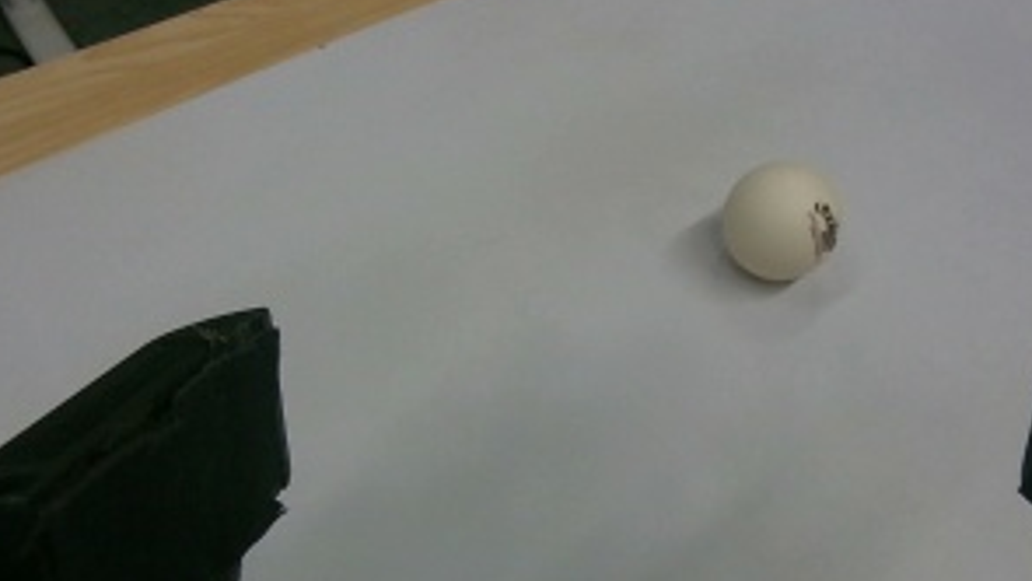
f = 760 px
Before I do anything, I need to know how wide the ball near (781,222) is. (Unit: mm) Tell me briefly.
Around 37 millimetres, I'd say.

